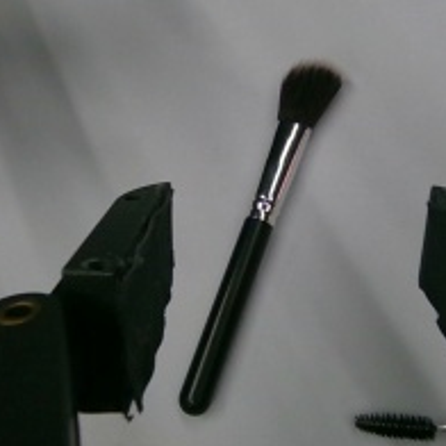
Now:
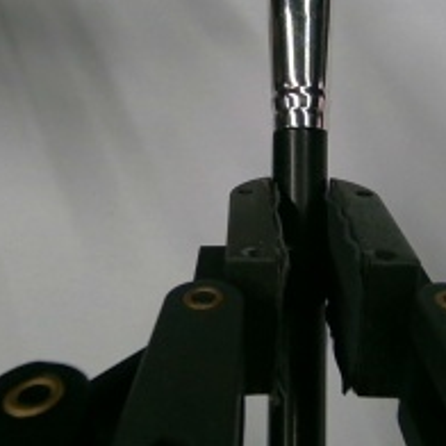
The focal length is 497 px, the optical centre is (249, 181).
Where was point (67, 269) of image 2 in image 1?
hidden
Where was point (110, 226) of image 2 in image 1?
hidden
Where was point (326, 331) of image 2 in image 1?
on the gripper
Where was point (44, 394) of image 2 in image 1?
on the gripper
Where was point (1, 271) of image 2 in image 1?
hidden
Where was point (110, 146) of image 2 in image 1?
hidden
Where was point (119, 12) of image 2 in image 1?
[131, 69]
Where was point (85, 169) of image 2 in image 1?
hidden
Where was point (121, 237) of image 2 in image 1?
hidden
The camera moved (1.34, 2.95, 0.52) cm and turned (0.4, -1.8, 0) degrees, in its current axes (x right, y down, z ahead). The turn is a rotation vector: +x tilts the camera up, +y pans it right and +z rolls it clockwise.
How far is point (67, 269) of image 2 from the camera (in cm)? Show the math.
In image 1: hidden, so can't triangulate
Estimated depth ≈ 19.7 cm
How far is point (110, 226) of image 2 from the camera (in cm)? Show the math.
In image 1: hidden, so can't triangulate
Estimated depth ≈ 20.1 cm
